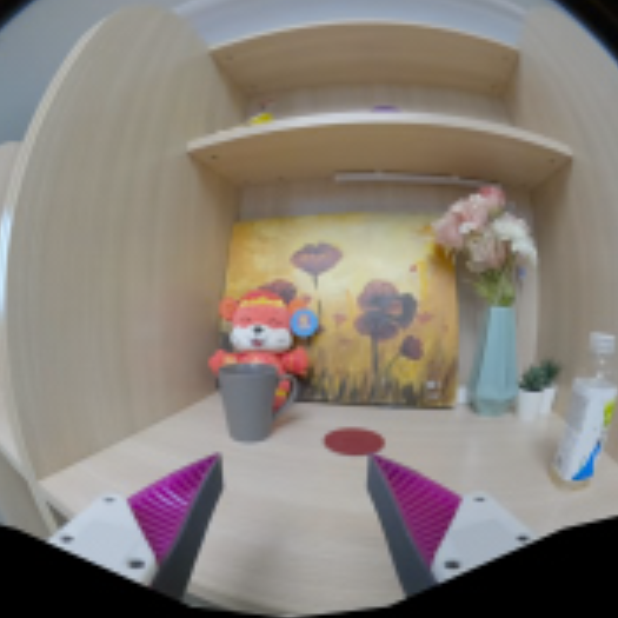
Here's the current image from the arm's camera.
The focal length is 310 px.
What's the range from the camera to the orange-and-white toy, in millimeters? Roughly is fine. ~532 mm.
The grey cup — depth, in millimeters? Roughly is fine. ~394 mm.
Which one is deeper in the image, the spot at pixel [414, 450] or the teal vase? The teal vase.
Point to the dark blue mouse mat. No dark blue mouse mat in view.
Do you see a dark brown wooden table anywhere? No.
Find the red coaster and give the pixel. [354, 443]
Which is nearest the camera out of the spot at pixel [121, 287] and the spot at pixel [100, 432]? The spot at pixel [100, 432].
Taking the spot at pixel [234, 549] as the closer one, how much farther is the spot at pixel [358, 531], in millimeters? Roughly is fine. ~29 mm.
